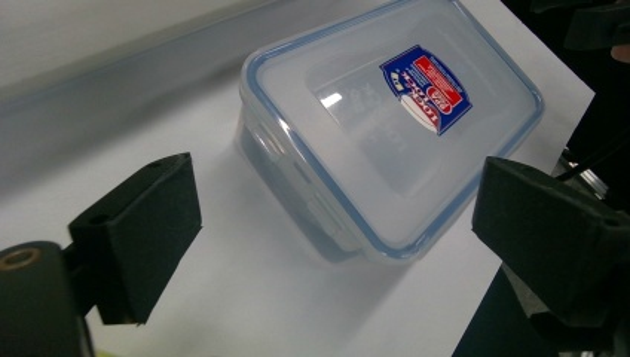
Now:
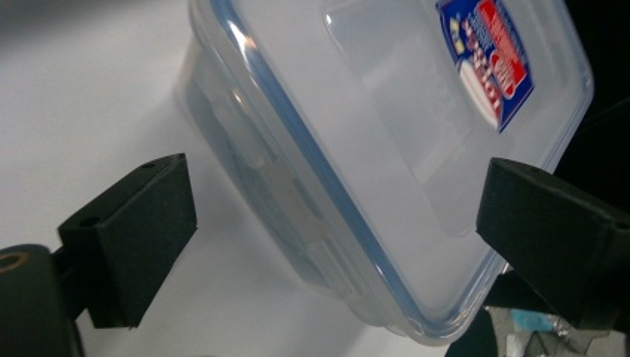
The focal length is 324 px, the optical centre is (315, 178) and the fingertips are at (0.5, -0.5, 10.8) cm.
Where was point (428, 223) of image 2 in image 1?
[385, 189]
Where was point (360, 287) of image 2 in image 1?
[340, 225]
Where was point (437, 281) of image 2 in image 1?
[396, 225]
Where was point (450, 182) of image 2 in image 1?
[400, 165]
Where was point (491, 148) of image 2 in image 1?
[434, 144]
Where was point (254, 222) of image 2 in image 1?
[287, 220]
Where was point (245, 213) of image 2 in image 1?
[281, 213]
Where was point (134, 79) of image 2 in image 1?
[211, 135]
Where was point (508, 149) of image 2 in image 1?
[451, 145]
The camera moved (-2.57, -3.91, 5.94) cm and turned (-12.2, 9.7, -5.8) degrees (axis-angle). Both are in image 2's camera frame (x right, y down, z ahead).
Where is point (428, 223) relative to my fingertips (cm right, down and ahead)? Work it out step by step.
Same point in image 1: (385, 189)
Lens distortion: small
Without the rotation = (385, 189) rotated by (12.2, -9.7, 5.8) degrees = (332, 124)
Shift in y = 124 - 223 = -99 px
Pixels from centre = 124 - 178 = -54 px
Depth = (focal length · move down - pixels from centre · move ahead) / shift = (324 · (-3.91) - (-54) · 5.94) / (-99) = (-1266.84 - (-320.76)) / (-99) = -946.08 / (-99) = 9.6 cm
Right of the camera = (x - centre x) · depth / focal length = (428 - 315) · 9.6 / 324 = 3.3 cm
Down from the camera = (y - centre y) · depth / focal length = (223 - 178) · 9.6 / 324 = 1.3 cm
Offset = (right, down, depth) - fingertips = (3.3, 1.3, 9.6) - (0.5, -0.5, 10.8) = (2.8, 1.8, -1.2) cm
If I closed now, would that point be between the fingertips? maybe
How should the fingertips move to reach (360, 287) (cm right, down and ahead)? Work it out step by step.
Same point in image 1: (340, 225)
Lens distortion: small
Without the rotation = (340, 225) rotated by (12.2, -9.7, 5.8) degrees = (284, 155)
Shift in y = 155 - 287 = -132 px
Pixels from centre = 155 - 178 = -23 px
Depth = (focal length · move down - pixels from centre · move ahead) / shift = (324 · (-3.91) - (-23) · 5.94) / (-132) = (-1266.84 - (-136.62)) / (-132) = -1130.22 / (-132) = 8.6 cm
Right of the camera = (x - centre x) · depth / focal length = (360 - 315) · 8.6 / 324 = 1.2 cm
Down from the camera = (y - centre y) · depth / focal length = (287 - 178) · 8.6 / 324 = 2.9 cm
Offset = (right, down, depth) - fingertips = (1.2, 2.9, 8.6) - (0.5, -0.5, 10.8) = (0.7, 3.4, -2.2) cm
If I closed now, would that point be between the fingertips? no
